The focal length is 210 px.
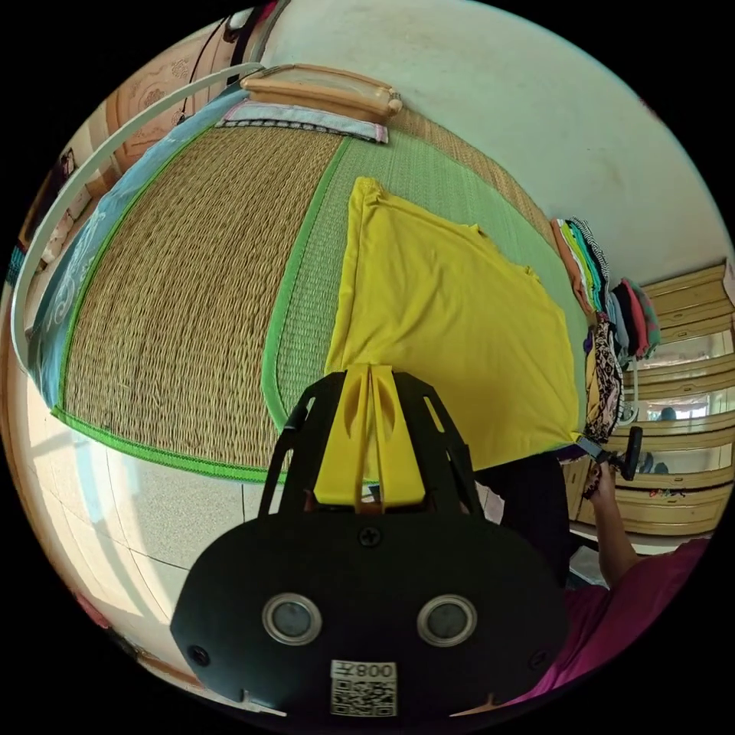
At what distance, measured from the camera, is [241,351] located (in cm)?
22.0

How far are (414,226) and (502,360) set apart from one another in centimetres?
29.3

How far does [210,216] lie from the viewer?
0.21 meters

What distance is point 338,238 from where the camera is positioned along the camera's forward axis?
0.28m

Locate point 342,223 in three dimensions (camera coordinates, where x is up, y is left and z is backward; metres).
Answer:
(0.234, 0.043, -0.287)

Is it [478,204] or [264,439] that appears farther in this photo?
[478,204]

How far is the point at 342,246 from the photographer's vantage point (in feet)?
0.93

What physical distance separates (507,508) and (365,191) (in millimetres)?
813

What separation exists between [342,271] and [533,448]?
50.7 centimetres

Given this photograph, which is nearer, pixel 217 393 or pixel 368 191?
pixel 217 393

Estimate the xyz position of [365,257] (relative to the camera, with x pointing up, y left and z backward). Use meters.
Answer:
(0.165, 0.006, -0.279)

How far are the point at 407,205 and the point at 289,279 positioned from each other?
0.27 metres

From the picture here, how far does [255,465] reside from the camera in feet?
0.69

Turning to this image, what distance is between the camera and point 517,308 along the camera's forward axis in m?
0.41

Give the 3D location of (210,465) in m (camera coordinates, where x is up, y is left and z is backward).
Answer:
(-0.103, 0.180, -0.188)

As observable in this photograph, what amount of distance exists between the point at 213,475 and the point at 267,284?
0.778 ft

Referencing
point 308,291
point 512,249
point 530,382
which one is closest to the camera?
point 308,291

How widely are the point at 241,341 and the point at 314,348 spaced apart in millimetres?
87

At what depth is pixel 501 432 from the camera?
334mm

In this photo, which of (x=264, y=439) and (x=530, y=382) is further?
(x=530, y=382)

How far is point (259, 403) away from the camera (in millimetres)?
222

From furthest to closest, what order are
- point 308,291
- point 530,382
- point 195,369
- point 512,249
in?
point 512,249 → point 530,382 → point 308,291 → point 195,369

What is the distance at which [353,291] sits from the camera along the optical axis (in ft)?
0.88
